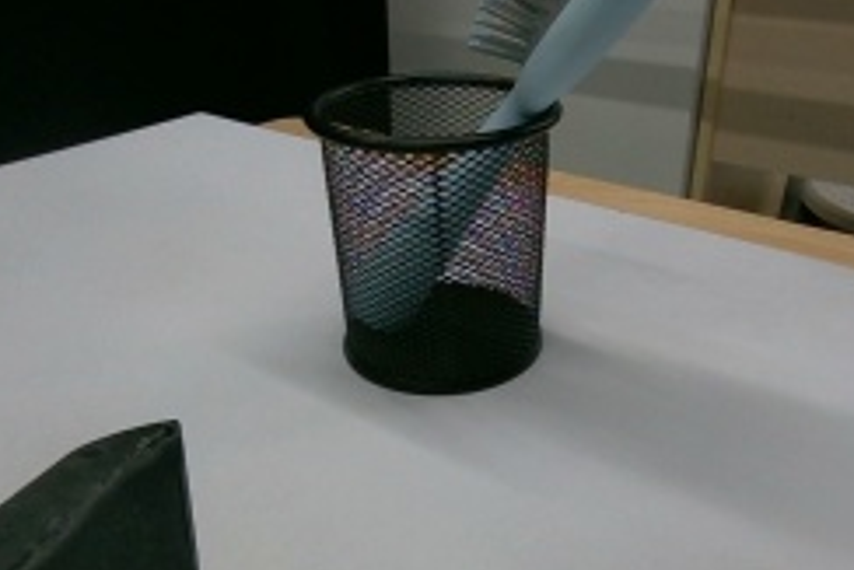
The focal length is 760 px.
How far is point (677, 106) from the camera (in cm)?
140.3
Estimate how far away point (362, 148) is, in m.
0.241
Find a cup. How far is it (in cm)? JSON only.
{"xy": [435, 183], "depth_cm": 24.3}
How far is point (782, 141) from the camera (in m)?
1.359
